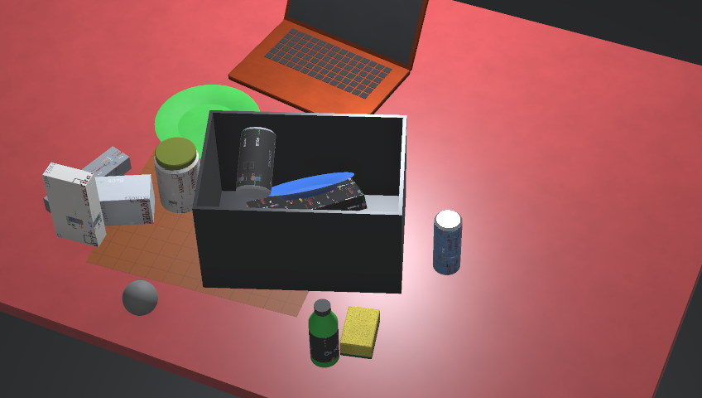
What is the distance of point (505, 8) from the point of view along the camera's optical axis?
15.562ft

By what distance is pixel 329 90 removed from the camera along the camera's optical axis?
3.274 metres

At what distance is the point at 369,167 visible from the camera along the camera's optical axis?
301.5 cm

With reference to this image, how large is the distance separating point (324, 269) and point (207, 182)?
0.908 feet

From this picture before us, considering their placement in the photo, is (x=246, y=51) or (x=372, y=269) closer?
(x=372, y=269)

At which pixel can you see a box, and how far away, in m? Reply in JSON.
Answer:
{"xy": [126, 199], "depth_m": 2.980}

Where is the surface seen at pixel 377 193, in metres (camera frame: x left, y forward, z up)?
(-0.054, 3.067, 0.011)

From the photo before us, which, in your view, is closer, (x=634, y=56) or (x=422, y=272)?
(x=422, y=272)

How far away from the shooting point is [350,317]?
9.230ft

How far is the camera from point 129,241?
3002 mm

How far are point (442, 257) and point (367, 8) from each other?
69.7 cm

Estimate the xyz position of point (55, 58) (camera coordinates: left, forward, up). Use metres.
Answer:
(0.655, 3.382, 0.311)

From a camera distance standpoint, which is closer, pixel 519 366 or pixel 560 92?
pixel 519 366

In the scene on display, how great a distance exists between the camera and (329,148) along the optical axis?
2.983 meters

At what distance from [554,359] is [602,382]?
0.097 meters

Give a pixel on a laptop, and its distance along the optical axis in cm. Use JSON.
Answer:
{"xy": [336, 55], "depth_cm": 335.2}

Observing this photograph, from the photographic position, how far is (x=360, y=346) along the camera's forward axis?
9.086 ft

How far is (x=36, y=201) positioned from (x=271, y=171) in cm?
54.5

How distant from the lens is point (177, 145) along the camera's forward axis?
9.804 ft
